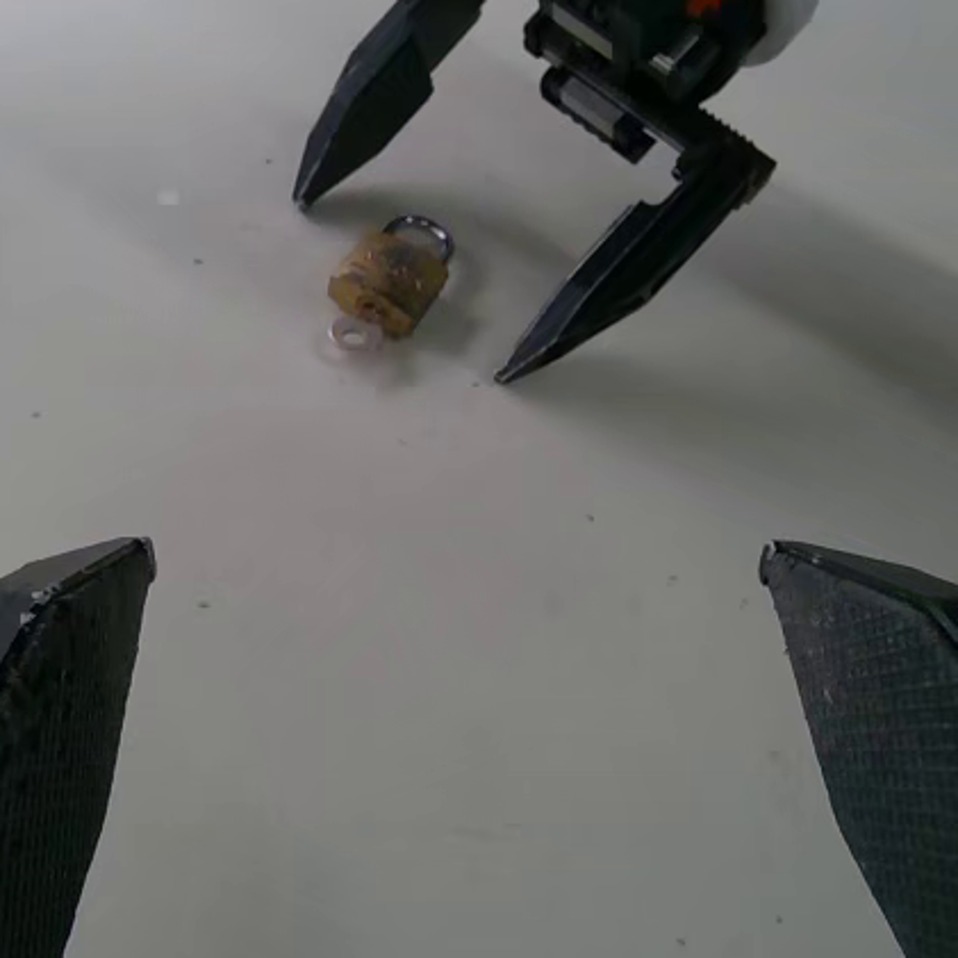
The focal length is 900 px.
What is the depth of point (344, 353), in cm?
21.6
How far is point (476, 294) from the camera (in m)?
0.237
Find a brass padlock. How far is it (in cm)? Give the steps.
Pixel: (392, 274)
Endpoints: (350, 255), (426, 313)
Size in the image = √((426 - 350)² + (313 - 255)²) = 96 px
Physical size ≈ 2.4 cm
Distance = focal length · physical size / size in the image = 900 · 2.4 / 96 = 22.5 cm
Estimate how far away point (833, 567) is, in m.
0.089
